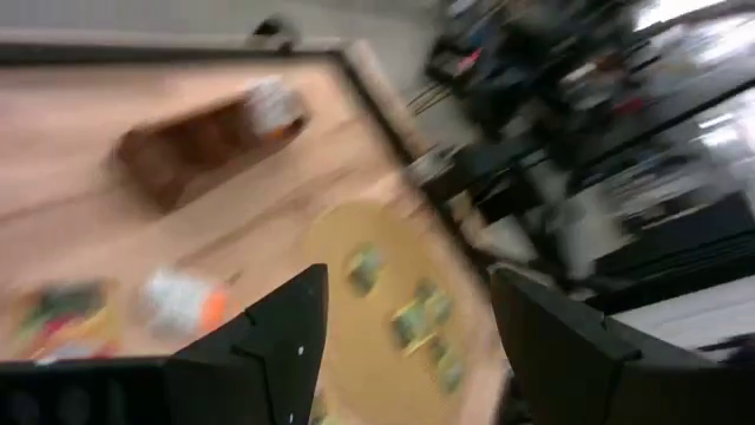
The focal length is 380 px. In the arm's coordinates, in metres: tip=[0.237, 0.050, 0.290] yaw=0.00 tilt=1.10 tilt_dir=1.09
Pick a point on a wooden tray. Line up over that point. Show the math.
Wooden tray: pixel (83, 229)
Where the gripper would land: (122, 396)
Offset right in the image ~ -0.078 m
Offset up in the image ~ 0.144 m
Image right, in the arm's axes = (cos(yaw), sin(yaw)) = (cos(0.00), sin(0.00)) = (1.000, 0.000)
Image up, in the arm's axes = (-sin(yaw), cos(yaw)) = (0.000, 1.000)
Move = offset right * image right + offset up * image up = -0.078 * (1.000, 0.000) + 0.144 * (0.000, 1.000) = (-0.078, 0.144) m
New position = tip + move = (0.237, 0.050) + (-0.078, 0.144) = (0.159, 0.194) m
Distance to move = sqrt((-0.078)**2 + 0.144**2) = 0.164 m
Lined up before moving (within 0.02 m)? 0.164 >= 0.02, so no
